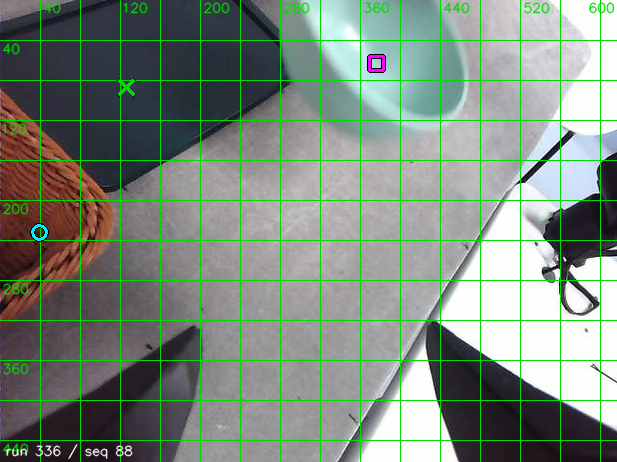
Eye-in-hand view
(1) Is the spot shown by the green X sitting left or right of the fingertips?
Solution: left
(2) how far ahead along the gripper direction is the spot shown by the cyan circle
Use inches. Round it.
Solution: 7
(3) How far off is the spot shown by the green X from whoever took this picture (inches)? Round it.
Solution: 15
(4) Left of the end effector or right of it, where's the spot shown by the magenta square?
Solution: right
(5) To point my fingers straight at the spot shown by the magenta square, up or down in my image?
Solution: up
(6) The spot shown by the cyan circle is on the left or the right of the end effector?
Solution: left
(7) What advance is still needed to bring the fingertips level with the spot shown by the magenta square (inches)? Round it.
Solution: 11
